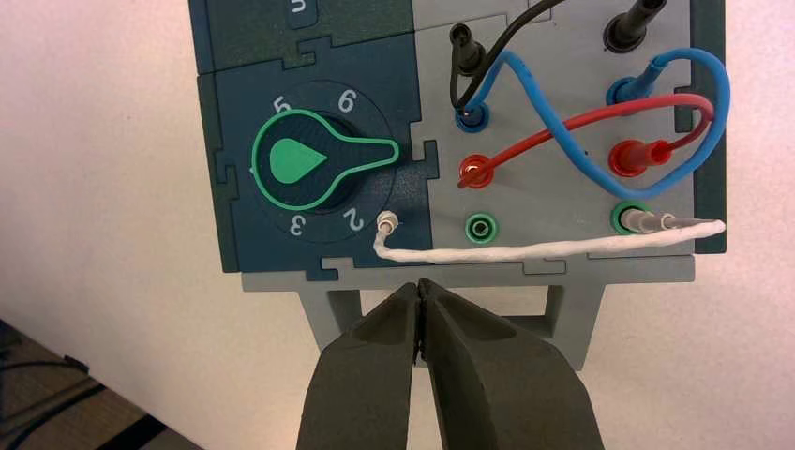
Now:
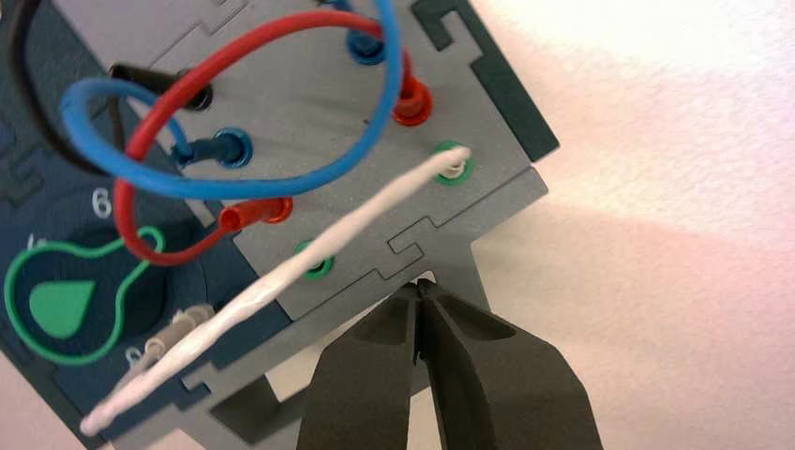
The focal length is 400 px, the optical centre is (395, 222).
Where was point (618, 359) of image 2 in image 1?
out of view
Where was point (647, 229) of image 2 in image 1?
out of view
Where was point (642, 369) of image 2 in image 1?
out of view
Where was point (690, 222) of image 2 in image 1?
out of view
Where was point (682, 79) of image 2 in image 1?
out of view
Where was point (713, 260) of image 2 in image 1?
out of view
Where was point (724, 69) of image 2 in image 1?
out of view
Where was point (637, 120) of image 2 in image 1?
out of view
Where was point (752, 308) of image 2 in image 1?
out of view
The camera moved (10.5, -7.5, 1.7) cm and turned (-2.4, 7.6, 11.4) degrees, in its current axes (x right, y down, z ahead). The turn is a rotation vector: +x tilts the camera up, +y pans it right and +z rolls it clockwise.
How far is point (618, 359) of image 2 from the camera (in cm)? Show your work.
Match in image 1: out of view, so can't triangulate
Depth by eye: about 22.8 cm
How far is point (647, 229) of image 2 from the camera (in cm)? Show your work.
Match in image 1: out of view, so can't triangulate
Depth by eye: about 21.4 cm
